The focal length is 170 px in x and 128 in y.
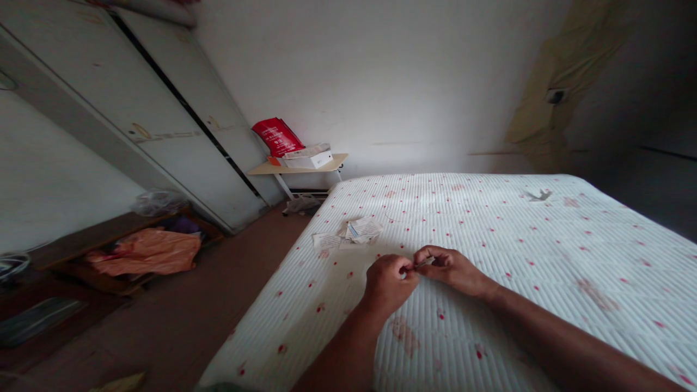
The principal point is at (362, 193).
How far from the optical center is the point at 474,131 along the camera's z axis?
3.461 ft

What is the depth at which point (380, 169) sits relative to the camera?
144.1 cm

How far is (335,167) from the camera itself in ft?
4.283

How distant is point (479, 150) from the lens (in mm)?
1110

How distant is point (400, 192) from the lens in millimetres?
622

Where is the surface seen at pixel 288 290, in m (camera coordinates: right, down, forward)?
(-0.150, 0.262, 0.350)

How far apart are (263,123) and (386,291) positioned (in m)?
1.508

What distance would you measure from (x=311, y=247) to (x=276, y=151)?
3.892ft

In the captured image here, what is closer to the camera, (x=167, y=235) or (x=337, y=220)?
(x=337, y=220)

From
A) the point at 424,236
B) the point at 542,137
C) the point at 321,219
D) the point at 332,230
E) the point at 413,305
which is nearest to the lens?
the point at 413,305

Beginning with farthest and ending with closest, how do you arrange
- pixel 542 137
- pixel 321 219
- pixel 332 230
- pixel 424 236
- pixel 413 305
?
pixel 542 137 → pixel 321 219 → pixel 332 230 → pixel 424 236 → pixel 413 305

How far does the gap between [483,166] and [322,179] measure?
1.361 metres

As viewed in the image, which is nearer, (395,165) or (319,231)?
(319,231)

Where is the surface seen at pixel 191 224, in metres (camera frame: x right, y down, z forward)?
(-1.318, 0.311, 1.323)

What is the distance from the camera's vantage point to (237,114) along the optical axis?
1403mm

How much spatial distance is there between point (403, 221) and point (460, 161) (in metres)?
0.975

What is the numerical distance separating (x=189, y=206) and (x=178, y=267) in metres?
0.541

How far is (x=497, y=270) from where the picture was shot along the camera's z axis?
0.326 m

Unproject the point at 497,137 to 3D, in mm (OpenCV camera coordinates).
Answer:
(826, -460, 1047)

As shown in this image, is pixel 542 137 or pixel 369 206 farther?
pixel 542 137

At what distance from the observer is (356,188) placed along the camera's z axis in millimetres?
694

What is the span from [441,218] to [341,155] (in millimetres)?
1118

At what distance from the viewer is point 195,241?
3.992 ft
